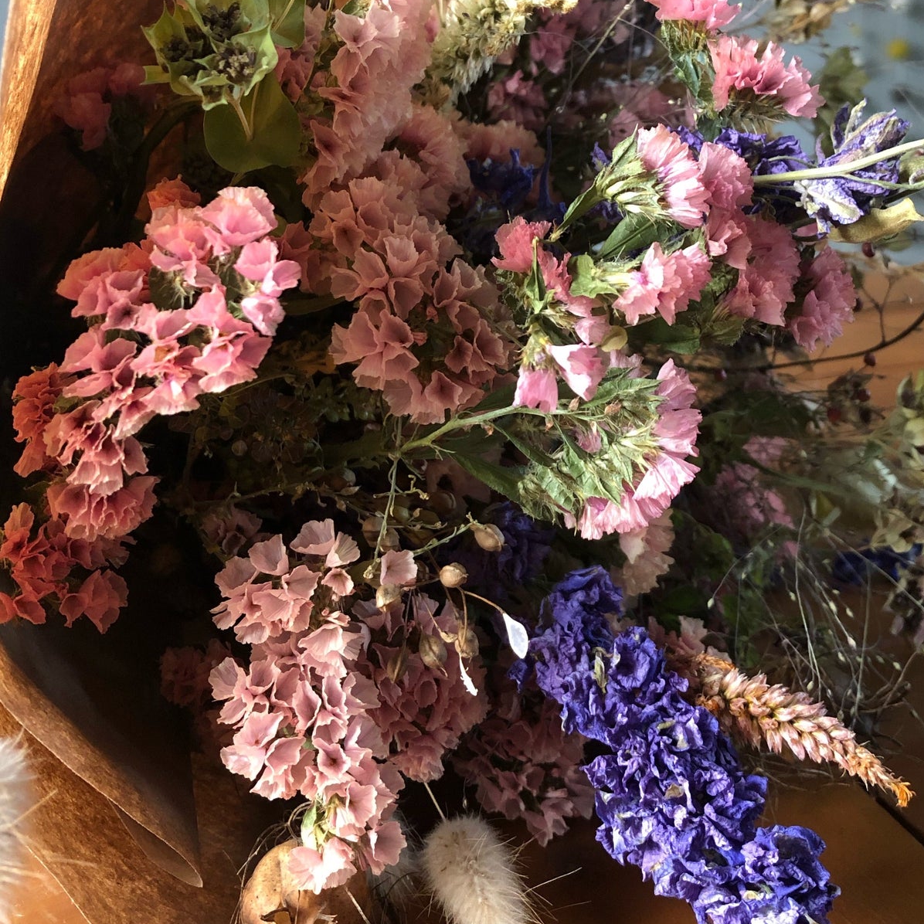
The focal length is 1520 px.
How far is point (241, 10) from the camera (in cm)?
25.2
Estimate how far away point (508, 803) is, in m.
0.298
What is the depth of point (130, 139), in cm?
28.4
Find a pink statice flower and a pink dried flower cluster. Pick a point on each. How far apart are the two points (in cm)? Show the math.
Pink statice flower: pixel (408, 303), depth: about 26.2 cm
Pink dried flower cluster: pixel (334, 698), depth: about 26.2 cm
Gap in the image plane: about 6.9 cm
Depth gap = 26.2 - 26.2 = 0.0 cm
Straight-line distance = sqrt(gap in the image plane^2 + depth gap^2) = sqrt(6.9^2 + 0.0^2) = 6.9 cm
